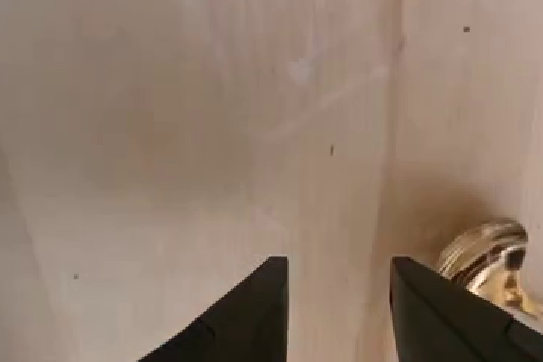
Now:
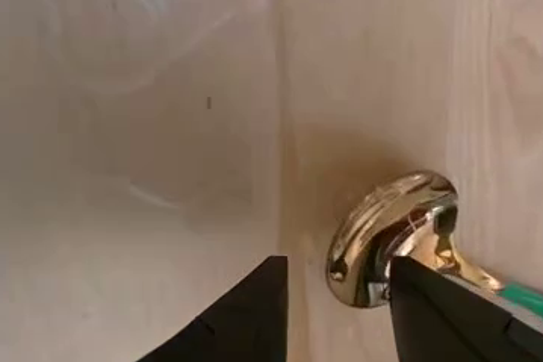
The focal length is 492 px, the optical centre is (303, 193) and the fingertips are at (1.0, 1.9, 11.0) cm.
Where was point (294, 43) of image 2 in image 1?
[403, 103]
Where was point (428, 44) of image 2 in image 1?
[513, 108]
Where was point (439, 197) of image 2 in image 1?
[513, 240]
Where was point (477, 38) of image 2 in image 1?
out of view
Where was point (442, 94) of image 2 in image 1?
[521, 150]
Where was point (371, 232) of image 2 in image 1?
[456, 266]
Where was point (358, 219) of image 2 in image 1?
[448, 256]
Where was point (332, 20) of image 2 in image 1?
[435, 86]
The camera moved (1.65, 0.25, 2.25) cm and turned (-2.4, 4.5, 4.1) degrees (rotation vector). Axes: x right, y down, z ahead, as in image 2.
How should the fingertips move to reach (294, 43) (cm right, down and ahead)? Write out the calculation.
Same point in image 1: (403, 103)
Lens distortion: small
Without the rotation = (403, 103) rotated by (2.4, -4.5, -4.1) degrees = (357, 77)
Parallax in x = 357 - 294 = 63 px
Pixels from centre = 357 - 303 = 54 px
Depth = (focal length * move right - pixels from centre * move ahead) / parallax = (492 * 1.65 - 54 * 2.25) / 63 = (811.8 - 121.5) / 63 = 690.3 / 63 = 11.0 cm
Right of the camera = (x - centre x) * depth / focal length = (294 - 303) * 11.0 / 492 = -0.2 cm
Down from the camera = (y - centre y) * depth / focal length = (43 - 193) * 11.0 / 492 = -3.4 cm
Offset = (right, down, depth) - fingertips = (-0.2, -3.4, 11.0) - (1.0, 1.9, 11.0) = (-1.2, -5.3, 0.0) cm
Is that point where the fingertips would close? no
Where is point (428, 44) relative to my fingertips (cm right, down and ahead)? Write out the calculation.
Same point in image 1: (513, 108)
Lens distortion: small
Without the rotation = (513, 108) rotated by (2.4, -4.5, -4.1) degrees = (463, 76)
Parallax in x = 463 - 428 = 35 px
Pixels from centre = 463 - 303 = 160 px
Depth = (focal length * move right - pixels from centre * move ahead) / parallax = (492 * 1.65 - 160 * 2.25) / 35 = (811.8 - 360) / 35 = 451.8 / 35 = 12.9 cm
Right of the camera = (x - centre x) * depth / focal length = (428 - 303) * 12.9 / 492 = 3.3 cm
Down from the camera = (y - centre y) * depth / focal length = (44 - 193) * 12.9 / 492 = -3.9 cm
Offset = (right, down, depth) - fingertips = (3.3, -3.9, 12.9) - (1.0, 1.9, 11.0) = (2.3, -5.8, 1.9) cm
Is that point where the fingertips would close? no
